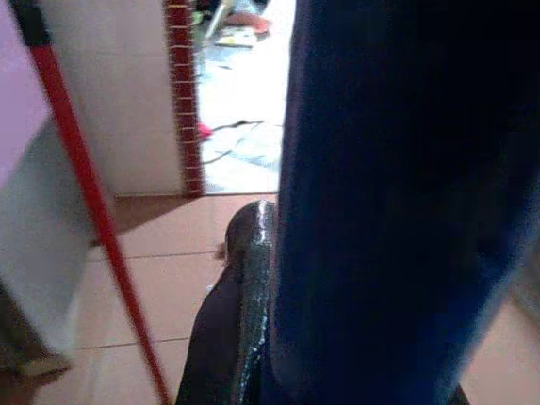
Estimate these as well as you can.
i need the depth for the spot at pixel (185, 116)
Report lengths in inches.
It's 44.8 inches away.
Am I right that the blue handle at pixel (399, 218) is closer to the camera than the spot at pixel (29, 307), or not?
yes
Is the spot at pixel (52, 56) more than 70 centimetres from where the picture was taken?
no
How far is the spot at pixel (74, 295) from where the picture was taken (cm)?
Roughly 90.5 centimetres.
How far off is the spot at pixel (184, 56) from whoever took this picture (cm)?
104.1 centimetres or so.
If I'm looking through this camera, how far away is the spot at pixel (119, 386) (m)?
I'd estimate 0.807 metres.
